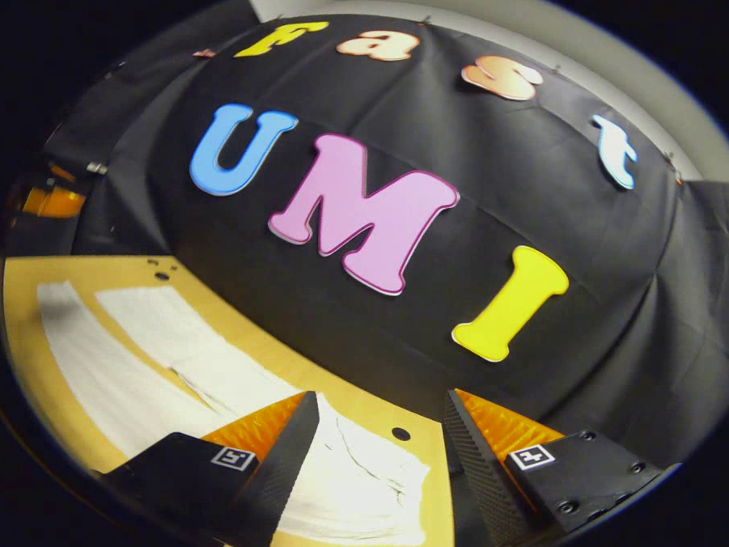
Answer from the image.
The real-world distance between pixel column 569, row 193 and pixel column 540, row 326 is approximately 38.5 cm.
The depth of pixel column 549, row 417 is 52.3 cm.
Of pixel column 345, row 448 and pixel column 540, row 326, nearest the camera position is pixel column 345, row 448.
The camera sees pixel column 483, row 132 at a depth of 48.1 cm.
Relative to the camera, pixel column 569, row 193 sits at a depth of 45.9 cm.
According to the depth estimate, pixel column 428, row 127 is 50.2 cm from the camera.
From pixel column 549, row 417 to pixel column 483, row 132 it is 93.1 cm.
